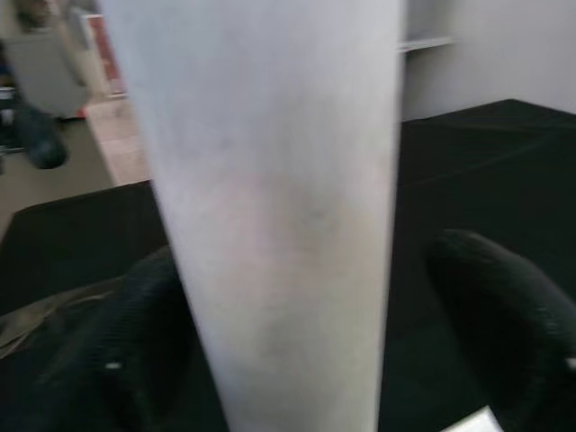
Say the depth of pixel column 178, row 287.
Around 0.071m
What distance separates the leg seen at column 269, row 225 from the camera?
Around 0.055m
Let me check the distance from pixel column 536, row 416 to the leg seen at column 269, row 225.
Around 0.056m
What depth would a depth sensor at the camera report for pixel column 149, row 88?
Around 0.052m
What's the camera's distance to pixel column 338, row 198?
Around 0.054m
What's the distance from my viewpoint to pixel column 379, row 158?
Around 0.056m
need distance pixel column 149, row 88 to pixel column 338, row 198
Around 0.032m
distance camera pixel column 513, row 290
Around 0.068m
